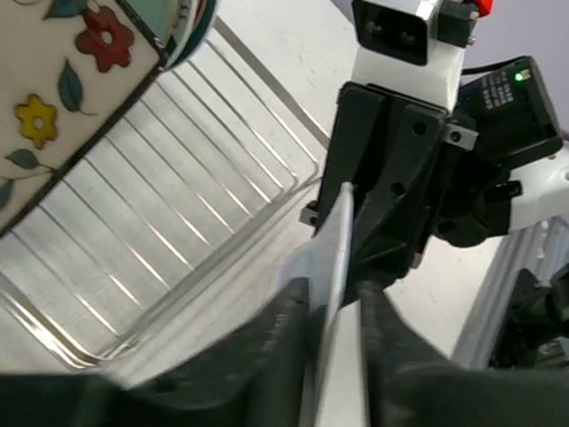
Between the floral plate @ (44, 57) and the image centre, which has the smaller pixel x-coordinate, the centre or the object?
A) the centre B) the object
B) the object

In a list sorted by increasing x-coordinate, would an object exactly at the image centre come after or before the floral plate @ (44, 57)?
A) after B) before
A) after

